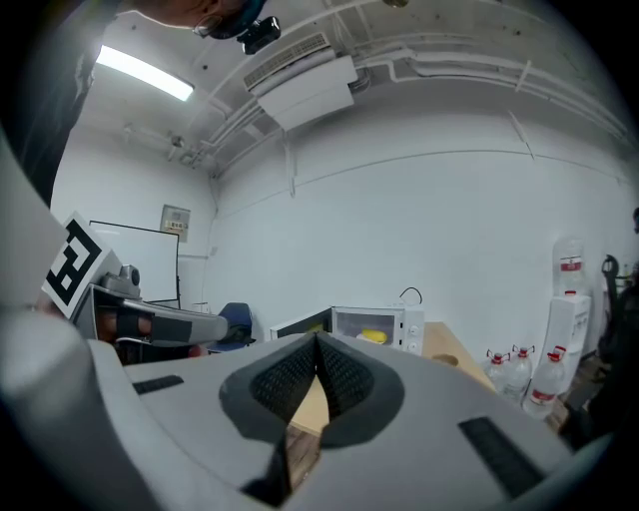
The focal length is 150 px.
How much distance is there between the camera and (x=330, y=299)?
1.229m

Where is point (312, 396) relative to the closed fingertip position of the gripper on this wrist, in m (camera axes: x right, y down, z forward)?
(-0.020, 0.404, 0.278)

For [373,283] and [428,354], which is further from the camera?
[373,283]

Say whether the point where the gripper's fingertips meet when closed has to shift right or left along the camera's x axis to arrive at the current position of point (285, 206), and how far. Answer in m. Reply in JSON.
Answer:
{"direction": "left", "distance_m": 0.360}

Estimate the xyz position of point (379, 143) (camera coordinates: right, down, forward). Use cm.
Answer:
(53.1, -100.7, 110.5)

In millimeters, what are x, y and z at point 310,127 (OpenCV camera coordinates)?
(-120, -1531, 1463)

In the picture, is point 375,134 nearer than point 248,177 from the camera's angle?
Yes

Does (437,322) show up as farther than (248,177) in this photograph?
No

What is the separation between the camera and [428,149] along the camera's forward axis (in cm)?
91.7

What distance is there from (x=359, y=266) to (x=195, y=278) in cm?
229.0

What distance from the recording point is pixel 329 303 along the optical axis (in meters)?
1.231

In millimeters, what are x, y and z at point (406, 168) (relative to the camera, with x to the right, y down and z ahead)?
(690, -704, 1005)

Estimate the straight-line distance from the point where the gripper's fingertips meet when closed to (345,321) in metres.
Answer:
0.626

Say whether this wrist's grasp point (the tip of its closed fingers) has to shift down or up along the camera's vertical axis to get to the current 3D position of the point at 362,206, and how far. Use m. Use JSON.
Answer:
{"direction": "up", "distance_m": 0.458}

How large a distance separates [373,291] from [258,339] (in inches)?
57.19

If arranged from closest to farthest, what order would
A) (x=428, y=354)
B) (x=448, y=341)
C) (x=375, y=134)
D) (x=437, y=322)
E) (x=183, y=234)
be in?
1. (x=428, y=354)
2. (x=448, y=341)
3. (x=437, y=322)
4. (x=375, y=134)
5. (x=183, y=234)

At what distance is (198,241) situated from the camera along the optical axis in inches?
76.18

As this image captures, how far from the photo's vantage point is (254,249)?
168.1 centimetres

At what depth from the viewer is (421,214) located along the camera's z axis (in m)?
0.956

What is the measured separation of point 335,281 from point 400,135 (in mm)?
1416

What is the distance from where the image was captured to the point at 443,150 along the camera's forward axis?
86.0 cm

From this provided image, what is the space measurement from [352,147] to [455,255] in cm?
125.9

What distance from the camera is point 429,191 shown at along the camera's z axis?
928 mm

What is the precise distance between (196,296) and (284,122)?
8.394ft

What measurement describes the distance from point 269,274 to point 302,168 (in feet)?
3.906

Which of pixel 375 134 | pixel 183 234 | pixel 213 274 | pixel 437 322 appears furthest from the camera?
pixel 213 274

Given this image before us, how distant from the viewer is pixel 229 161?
1975 mm
